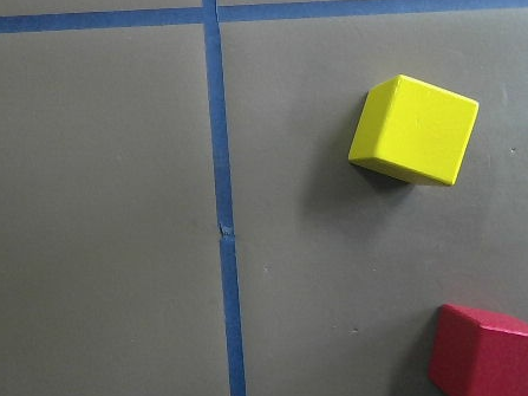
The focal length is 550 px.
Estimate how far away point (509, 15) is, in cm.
35.4
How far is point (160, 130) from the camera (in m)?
0.335
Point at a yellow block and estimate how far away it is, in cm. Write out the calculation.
Pixel: (417, 123)
Edges: (361, 114), (466, 147)
Span in the image = sqrt((466 - 361)**2 + (147 - 114)**2) = 110 px
Physical span ~ 6.3 cm
Distance from the camera = focal length * physical span / span in the image = 550 * 6.3 / 110 = 31.5 cm
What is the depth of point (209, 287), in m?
0.340
